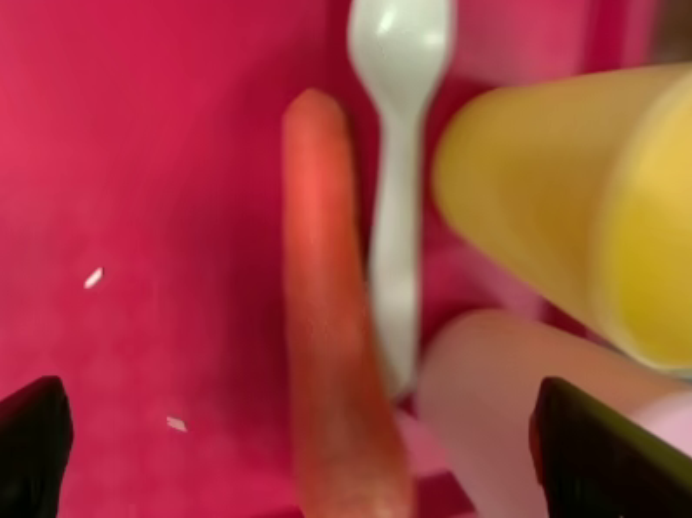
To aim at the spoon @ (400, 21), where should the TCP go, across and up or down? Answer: Right by 1.1 in / up by 1.9 in.
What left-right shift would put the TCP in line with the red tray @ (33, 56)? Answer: Left by 2.8 in.
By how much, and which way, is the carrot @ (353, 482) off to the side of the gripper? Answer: Right by 0.6 in.
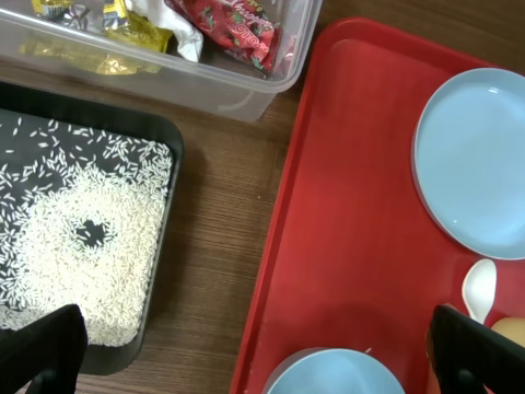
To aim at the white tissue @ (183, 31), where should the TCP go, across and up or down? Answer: Left by 2.5 in / up by 2.7 in.
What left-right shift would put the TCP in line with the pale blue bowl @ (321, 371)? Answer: Right by 2.0 in.
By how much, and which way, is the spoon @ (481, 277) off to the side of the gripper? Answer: Right by 8.1 in.
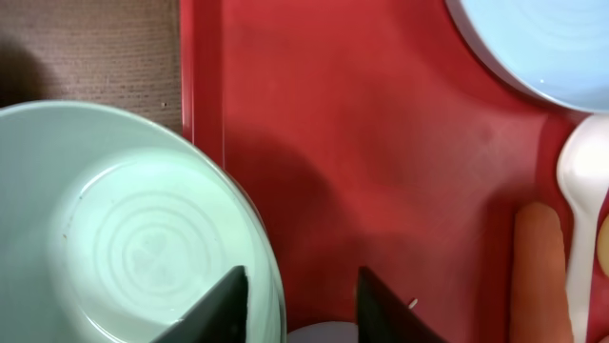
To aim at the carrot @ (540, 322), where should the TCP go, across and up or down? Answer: Right by 4.7 in / down by 2.5 in.
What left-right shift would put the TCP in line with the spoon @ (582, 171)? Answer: Right by 5.9 in.
